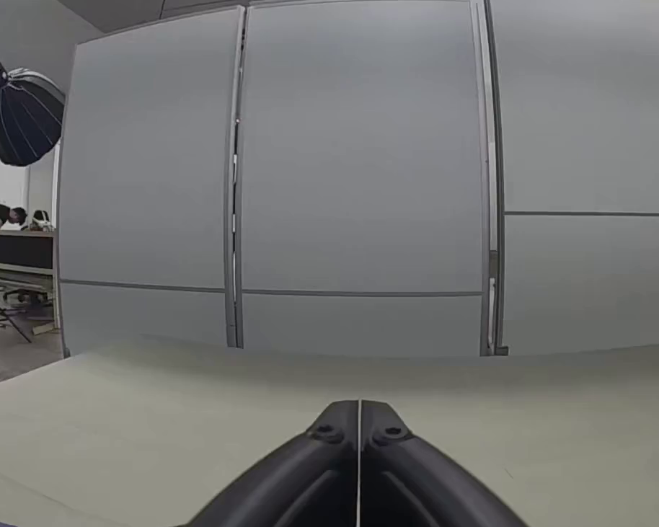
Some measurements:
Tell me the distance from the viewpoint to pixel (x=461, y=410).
roughly 0.77 meters
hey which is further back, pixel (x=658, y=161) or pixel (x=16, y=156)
pixel (x=16, y=156)
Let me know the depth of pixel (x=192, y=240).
roughly 1.64 meters
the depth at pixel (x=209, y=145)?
roughly 1.61 meters
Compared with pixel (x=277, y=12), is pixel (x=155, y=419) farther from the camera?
nope
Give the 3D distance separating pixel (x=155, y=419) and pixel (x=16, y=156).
roughly 3.23 meters
